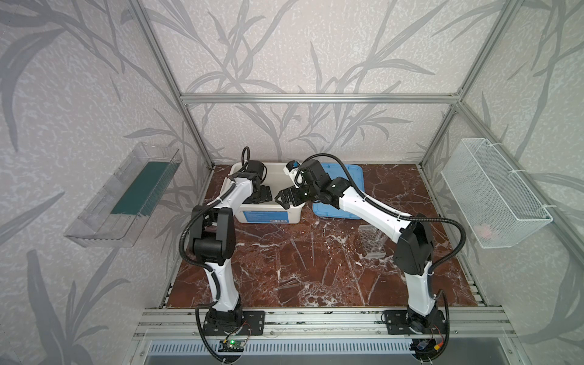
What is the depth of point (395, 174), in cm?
119.5
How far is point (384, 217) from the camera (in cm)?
54.0
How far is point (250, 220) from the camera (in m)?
0.969
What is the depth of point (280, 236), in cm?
96.0
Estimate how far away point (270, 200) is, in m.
0.918
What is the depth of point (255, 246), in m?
0.932
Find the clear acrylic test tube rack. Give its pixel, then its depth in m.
(368, 234), 0.940 m
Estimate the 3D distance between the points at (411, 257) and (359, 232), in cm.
47.7
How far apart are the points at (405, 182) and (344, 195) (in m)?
0.691
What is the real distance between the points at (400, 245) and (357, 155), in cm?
81.1
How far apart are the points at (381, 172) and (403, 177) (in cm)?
11.0
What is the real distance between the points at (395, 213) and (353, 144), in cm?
72.5
